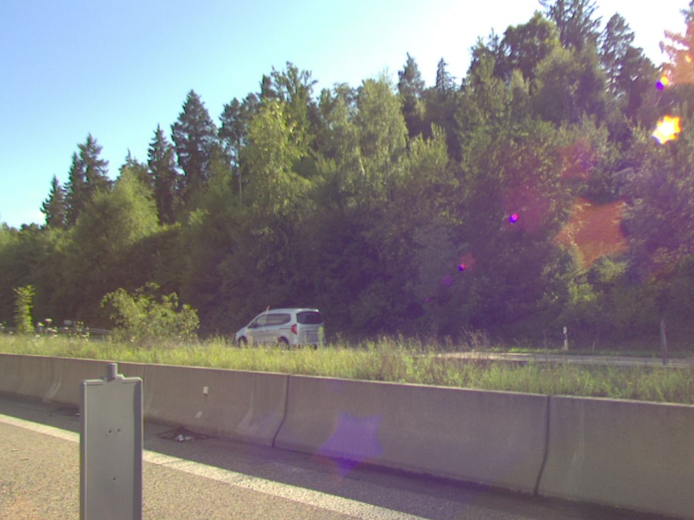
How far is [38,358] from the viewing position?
13.3 meters

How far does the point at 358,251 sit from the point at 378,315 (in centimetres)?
409

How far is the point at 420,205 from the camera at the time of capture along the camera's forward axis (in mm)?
33942

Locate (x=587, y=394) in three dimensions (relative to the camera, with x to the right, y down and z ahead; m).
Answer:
(1.96, 1.07, 5.19)

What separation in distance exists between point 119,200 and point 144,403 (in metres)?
53.9

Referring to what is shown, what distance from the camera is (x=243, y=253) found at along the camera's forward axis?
4423 cm

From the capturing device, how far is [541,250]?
31.2 m

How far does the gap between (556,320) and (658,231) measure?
5.53 m

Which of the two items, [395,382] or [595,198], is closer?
[395,382]

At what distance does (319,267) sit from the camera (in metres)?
38.8

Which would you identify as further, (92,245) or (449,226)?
(92,245)

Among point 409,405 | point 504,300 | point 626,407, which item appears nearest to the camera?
point 626,407

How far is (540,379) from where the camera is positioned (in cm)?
616

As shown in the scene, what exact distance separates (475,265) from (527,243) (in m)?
6.65

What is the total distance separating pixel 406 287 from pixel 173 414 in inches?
1098

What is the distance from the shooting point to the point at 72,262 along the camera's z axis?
60871 millimetres

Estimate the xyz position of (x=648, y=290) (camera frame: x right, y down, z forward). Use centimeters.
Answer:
(1255, 118, 2651)

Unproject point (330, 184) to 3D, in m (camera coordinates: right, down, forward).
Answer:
(-0.87, -4.12, 37.75)

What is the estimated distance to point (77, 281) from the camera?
60.6 metres

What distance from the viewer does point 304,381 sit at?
24.9ft

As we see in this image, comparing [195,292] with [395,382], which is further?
[195,292]

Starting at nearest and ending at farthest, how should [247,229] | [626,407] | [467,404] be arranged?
1. [626,407]
2. [467,404]
3. [247,229]

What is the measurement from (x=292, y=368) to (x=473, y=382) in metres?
2.81
